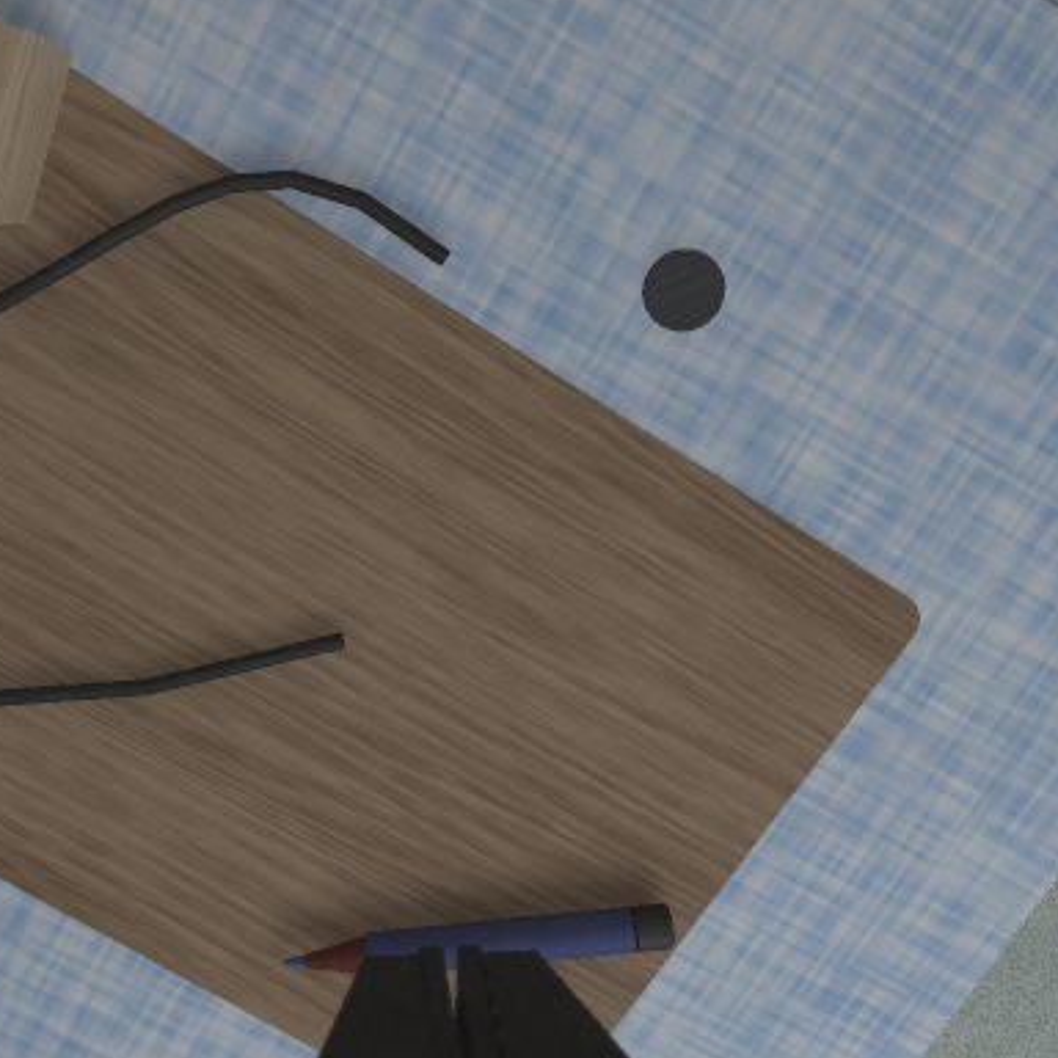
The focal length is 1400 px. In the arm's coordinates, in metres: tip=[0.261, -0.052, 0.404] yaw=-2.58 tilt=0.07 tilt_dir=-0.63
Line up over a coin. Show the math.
Coin: at (684, 290)
Going straight down, the gripper lands at: (376, 432)
Gap right in the image ≈ 0.090 m
Gap up in the image ≈ 0.039 m
Image right, in the arm's axes = (cos(yaw), sin(yaw)) = (cos(-2.58), sin(-2.58)) = (-0.846, -0.533)
Image up, in the arm's axes = (-sin(yaw), cos(yaw)) = (0.533, -0.846)
Move = gap right × image right + gap up × image up = 0.090 × (-0.846, -0.533) + 0.039 × (0.533, -0.846) = (-0.055, -0.081) m
New position = tip + move = (0.261, -0.052) + (-0.055, -0.081) = (0.206, -0.133) m
Length of the move = √((-0.055)² + (-0.081)²) = 0.098 m
Lined up before the move (within 0.02 m)? 0.098 ≥ 0.02, so no
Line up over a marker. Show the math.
Marker: at (513, 932)
Going straight down, the gripper lands at: (376, 432)
Gap right in the image ≈ 0.039 m
Gap up in the image ≈ -0.161 m
Image right, in the arm's axes = (cos(yaw), sin(yaw)) = (cos(-2.58), sin(-2.58)) = (-0.846, -0.533)
Image up, in the arm's axes = (-sin(yaw), cos(yaw)) = (0.533, -0.846)
Move = gap right × image right + gap up × image up = 0.039 × (-0.846, -0.533) + (-0.161) × (0.533, -0.846) = (-0.119, 0.115) m
New position = tip + move = (0.261, -0.052) + (-0.119, 0.115) = (0.142, 0.063) m
Length of the move = √((-0.119)² + 0.115²) = 0.165 m
Lined up before the move (within 0.02 m)? 0.165 ≥ 0.02, so no
